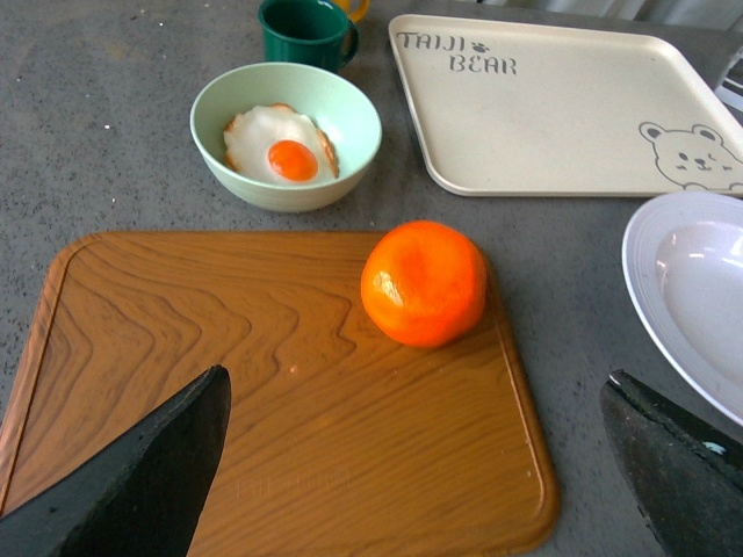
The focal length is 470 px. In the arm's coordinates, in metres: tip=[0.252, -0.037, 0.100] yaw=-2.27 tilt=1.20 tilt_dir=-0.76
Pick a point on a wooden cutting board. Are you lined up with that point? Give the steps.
Wooden cutting board: at (373, 446)
Where the gripper would land if lowered straight down: (327, 530)
Error right in the image: about 0.022 m
Error up in the image: about 0.042 m
Image right, in the arm's axes = (cos(yaw), sin(yaw)) = (cos(-2.27), sin(-2.27)) = (-0.644, -0.765)
Image up, in the arm's axes = (-sin(yaw), cos(yaw)) = (0.765, -0.644)
Move = error right * image right + error up * image up = 0.022 * (-0.644, -0.765) + 0.042 * (0.765, -0.644) = (0.018, -0.044) m
Target = tip + move = (0.252, -0.037) + (0.018, -0.044) = (0.270, -0.081) m
Distance to move = sqrt(0.018^2 + (-0.044)^2) = 0.048 m
Lined up (within 0.02 m)? 0.048 >= 0.02, so no
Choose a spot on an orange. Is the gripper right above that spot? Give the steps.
Orange: at (424, 275)
Where the gripper would land if lowered straight down: (327, 530)
Error right in the image: about 0.038 m
Error up in the image: about 0.114 m
Image right, in the arm's axes = (cos(yaw), sin(yaw)) = (cos(-2.27), sin(-2.27)) = (-0.644, -0.765)
Image up, in the arm's axes = (-sin(yaw), cos(yaw)) = (0.765, -0.644)
Move = error right * image right + error up * image up = 0.038 * (-0.644, -0.765) + 0.114 * (0.765, -0.644) = (0.063, -0.102) m
Target = tip + move = (0.252, -0.037) + (0.063, -0.102) = (0.315, -0.139) m
Distance to move = sqrt(0.063^2 + (-0.102)^2) = 0.120 m
Lined up (within 0.02 m)? 0.120 >= 0.02, so no
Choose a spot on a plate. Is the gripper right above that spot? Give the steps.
Plate: at (682, 246)
Where the gripper would land if lowered straight down: (327, 530)
Error right in the image: about 0.269 m
Error up in the image: about 0.210 m
Image right, in the arm's axes = (cos(yaw), sin(yaw)) = (cos(-2.27), sin(-2.27)) = (-0.644, -0.765)
Image up, in the arm's axes = (-sin(yaw), cos(yaw)) = (0.765, -0.644)
Move = error right * image right + error up * image up = 0.269 * (-0.644, -0.765) + 0.210 * (0.765, -0.644) = (-0.013, -0.341) m
Target = tip + move = (0.252, -0.037) + (-0.013, -0.341) = (0.239, -0.378) m
Distance to move = sqrt((-0.013)^2 + (-0.341)^2) = 0.341 m
Lined up (within 0.02 m)? 0.341 >= 0.02, so no
